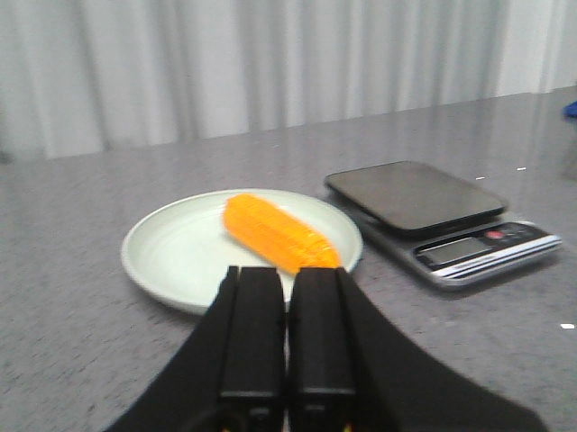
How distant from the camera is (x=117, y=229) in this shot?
0.45m

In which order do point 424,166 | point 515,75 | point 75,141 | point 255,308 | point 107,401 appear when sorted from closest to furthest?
point 255,308, point 107,401, point 424,166, point 75,141, point 515,75

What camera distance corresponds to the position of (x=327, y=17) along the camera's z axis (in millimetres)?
774

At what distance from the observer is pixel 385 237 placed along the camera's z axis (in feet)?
1.29

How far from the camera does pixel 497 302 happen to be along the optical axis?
33.0 cm

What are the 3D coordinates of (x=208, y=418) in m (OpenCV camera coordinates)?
(-0.012, 0.032, 0.065)

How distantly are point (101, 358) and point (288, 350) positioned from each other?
24.1cm

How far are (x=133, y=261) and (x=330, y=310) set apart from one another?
0.29m

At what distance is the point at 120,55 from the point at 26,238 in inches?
12.65

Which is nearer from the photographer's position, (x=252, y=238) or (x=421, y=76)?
(x=252, y=238)

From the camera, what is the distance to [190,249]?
40.1cm

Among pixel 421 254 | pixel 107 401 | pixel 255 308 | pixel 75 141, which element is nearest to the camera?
pixel 255 308

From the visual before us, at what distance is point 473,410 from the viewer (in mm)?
62

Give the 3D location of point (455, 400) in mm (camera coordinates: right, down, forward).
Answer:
(24, 29, 64)

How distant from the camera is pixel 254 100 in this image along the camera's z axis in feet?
2.53

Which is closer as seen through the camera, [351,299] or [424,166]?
[351,299]

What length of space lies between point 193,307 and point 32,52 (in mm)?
477

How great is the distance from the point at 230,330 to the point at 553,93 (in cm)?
122.2

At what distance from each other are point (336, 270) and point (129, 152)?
0.62m

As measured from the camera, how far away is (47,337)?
0.30 meters

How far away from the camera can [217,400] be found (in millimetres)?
68

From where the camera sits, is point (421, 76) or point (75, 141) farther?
point (421, 76)

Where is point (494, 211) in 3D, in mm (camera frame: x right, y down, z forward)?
(185, 14, 401)
